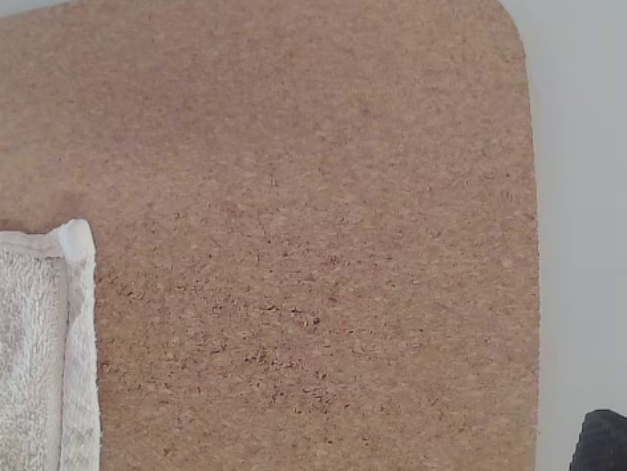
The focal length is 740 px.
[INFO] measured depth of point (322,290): 20.7 cm.
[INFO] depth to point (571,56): 22.7 cm.
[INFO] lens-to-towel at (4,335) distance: 22.5 cm.
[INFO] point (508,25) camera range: 22.6 cm.
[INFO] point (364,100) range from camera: 22.3 cm.
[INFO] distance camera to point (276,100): 22.6 cm.
